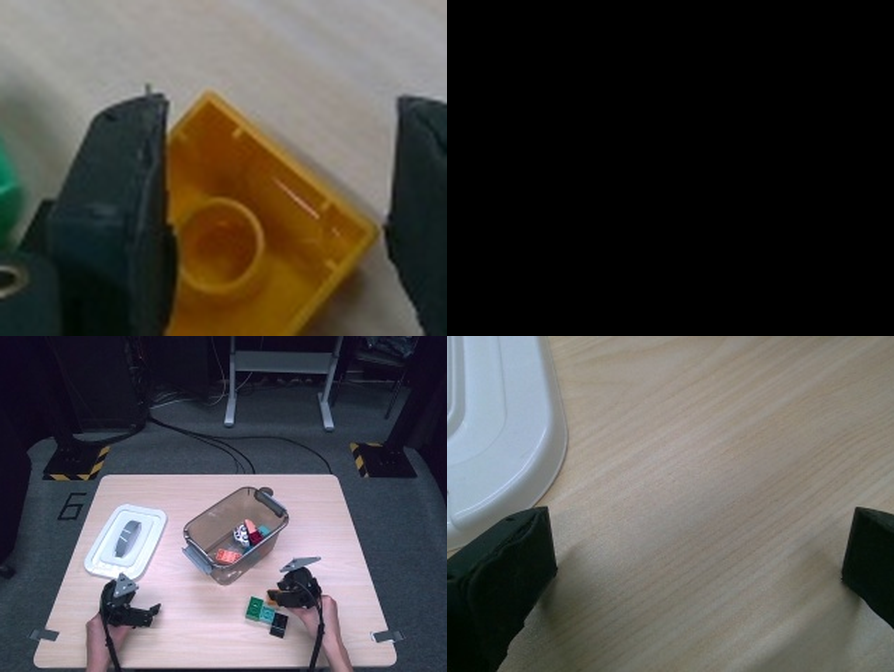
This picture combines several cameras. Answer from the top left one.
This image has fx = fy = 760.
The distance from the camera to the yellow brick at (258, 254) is 4 inches.
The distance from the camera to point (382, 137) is 5 inches.
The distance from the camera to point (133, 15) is 6 inches.
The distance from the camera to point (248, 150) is 4 inches.
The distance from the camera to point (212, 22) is 5 inches.
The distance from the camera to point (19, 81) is 6 inches.
